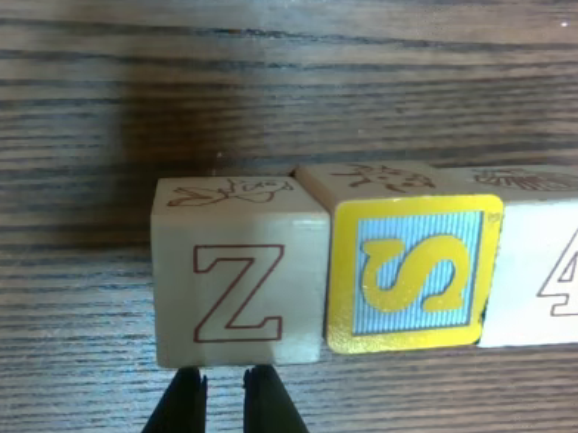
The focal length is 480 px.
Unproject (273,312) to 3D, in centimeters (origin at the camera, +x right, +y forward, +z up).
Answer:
(-0.3, 8.2, -1.6)

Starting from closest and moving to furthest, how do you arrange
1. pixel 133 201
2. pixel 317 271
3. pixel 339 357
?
1. pixel 317 271
2. pixel 133 201
3. pixel 339 357

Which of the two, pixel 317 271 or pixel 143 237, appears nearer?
pixel 317 271

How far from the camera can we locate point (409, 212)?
83mm

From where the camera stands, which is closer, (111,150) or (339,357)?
(111,150)

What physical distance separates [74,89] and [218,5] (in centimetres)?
3.4

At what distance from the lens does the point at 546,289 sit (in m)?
0.09

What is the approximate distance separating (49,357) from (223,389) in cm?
4.5

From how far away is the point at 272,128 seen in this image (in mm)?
106

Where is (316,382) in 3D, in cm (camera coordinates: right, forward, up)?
(0.7, 12.8, -4.4)

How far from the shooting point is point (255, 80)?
0.10 metres

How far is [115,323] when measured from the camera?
0.11m

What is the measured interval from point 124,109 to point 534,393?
133 millimetres

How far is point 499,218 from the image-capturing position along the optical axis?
8.7cm

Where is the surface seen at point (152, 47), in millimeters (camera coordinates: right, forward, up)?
(-28, 95, 35)

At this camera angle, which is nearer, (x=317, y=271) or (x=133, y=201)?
(x=317, y=271)

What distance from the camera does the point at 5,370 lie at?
0.11 meters

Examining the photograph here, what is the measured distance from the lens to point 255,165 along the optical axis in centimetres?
10.7

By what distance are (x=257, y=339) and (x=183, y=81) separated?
55 millimetres

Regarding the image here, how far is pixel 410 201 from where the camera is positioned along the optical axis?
8.3cm

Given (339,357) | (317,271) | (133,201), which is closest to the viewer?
(317,271)

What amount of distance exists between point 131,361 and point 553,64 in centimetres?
12.0
